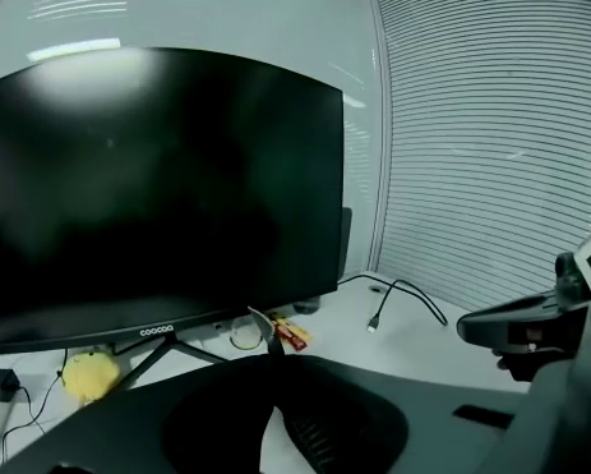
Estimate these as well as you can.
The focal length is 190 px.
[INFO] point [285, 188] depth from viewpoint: 26 cm
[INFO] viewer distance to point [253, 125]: 22 cm
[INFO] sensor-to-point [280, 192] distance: 26 cm
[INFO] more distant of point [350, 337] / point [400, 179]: point [400, 179]
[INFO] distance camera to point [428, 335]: 37 cm
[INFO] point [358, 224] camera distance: 72 cm
